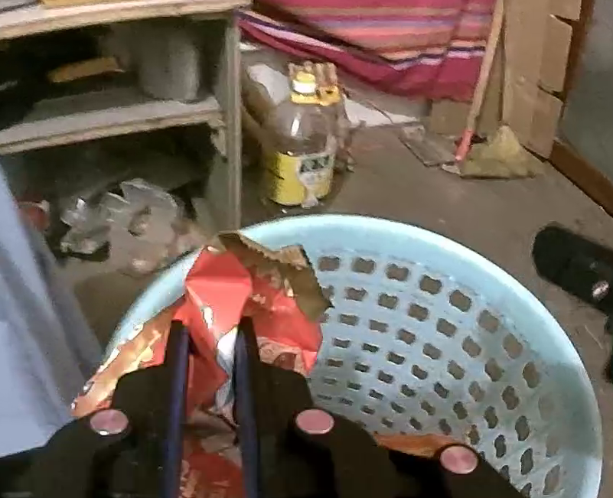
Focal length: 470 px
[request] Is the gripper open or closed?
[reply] Closed on a wrapper
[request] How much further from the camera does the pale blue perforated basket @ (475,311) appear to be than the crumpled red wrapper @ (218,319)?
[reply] 17.9 cm.
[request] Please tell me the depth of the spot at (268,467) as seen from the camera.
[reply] 7.2 cm.
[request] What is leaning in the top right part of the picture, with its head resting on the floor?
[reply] A broom
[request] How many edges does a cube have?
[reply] Twelve
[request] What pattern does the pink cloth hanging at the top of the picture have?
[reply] Stripes
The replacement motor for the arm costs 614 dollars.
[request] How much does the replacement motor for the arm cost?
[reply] The replacement motor costs 614 dollars.
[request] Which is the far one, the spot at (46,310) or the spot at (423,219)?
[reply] The spot at (423,219).
